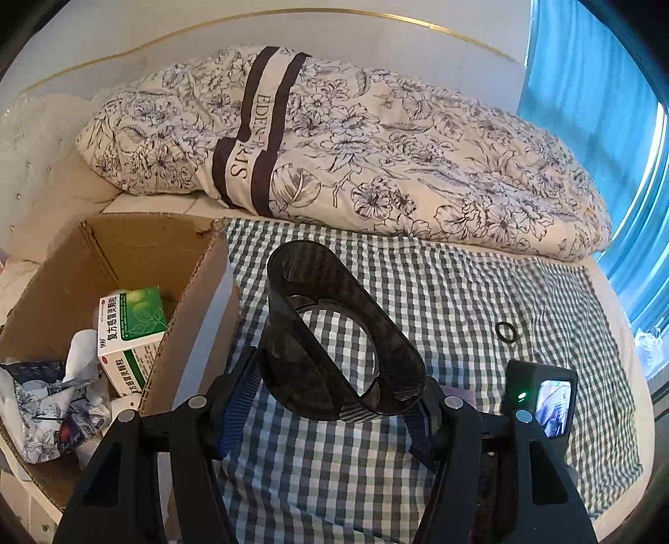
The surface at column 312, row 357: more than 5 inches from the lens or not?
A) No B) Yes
A
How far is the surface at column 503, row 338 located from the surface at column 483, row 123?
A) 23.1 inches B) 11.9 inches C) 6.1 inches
A
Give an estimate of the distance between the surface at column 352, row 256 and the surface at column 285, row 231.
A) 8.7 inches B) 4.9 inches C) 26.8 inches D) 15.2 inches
B
